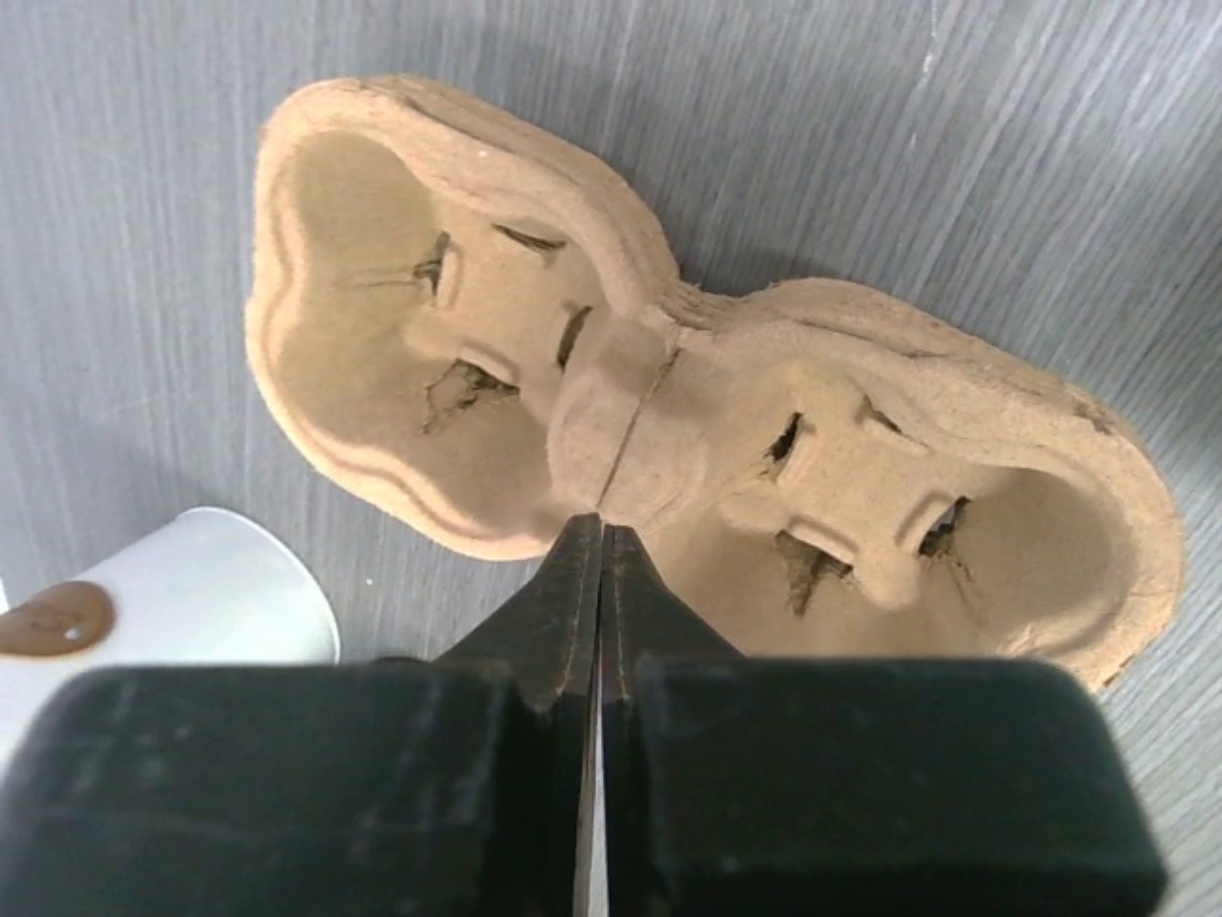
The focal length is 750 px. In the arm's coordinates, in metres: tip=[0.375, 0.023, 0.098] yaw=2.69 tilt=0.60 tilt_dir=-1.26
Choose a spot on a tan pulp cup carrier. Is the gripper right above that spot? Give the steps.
Tan pulp cup carrier: pixel (482, 344)
Where the gripper would land: (643, 499)
Gap right in the picture ≈ -0.070 m
Gap up in the picture ≈ 0.015 m
Picture right, in the arm's axes = (cos(yaw), sin(yaw)) = (cos(2.69), sin(2.69)) = (-0.900, 0.436)
Picture up, in the arm's axes = (-sin(yaw), cos(yaw)) = (-0.436, -0.900)
Move = gap right * picture right + gap up * picture up = -0.070 * (-0.900, 0.436) + 0.015 * (-0.436, -0.900) = (0.056, -0.044) m
New position = tip + move = (0.375, 0.023) + (0.056, -0.044) = (0.431, -0.021) m
Length of the move = sqrt(0.056^2 + (-0.044)^2) = 0.071 m
Lined up (within 0.02 m)? 0.071 >= 0.02, so no
